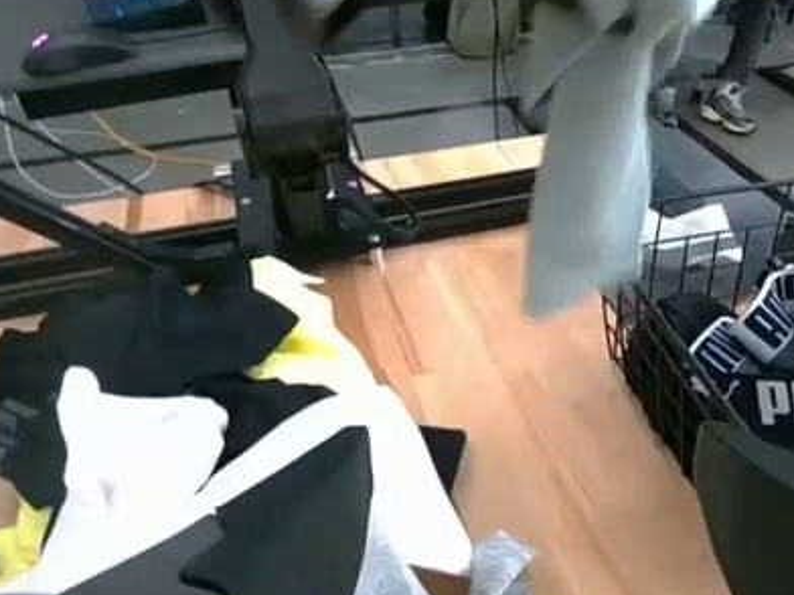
How far to the left or right of where the gripper is pointing is the white soft cloth located at (588, 63)? Answer in inches.
Answer:
Around 1.0 in to the right.
Question for the scene: gripper goes 4 in ahead in its facing direction — is the white soft cloth located at (588, 63) still beyond it?
Answer:
yes
Is moving up or moving down in the wrist cam view what aims the gripper at the white soft cloth located at (588, 63)?
Answer:
It has to go up to point at the white soft cloth located at (588, 63).
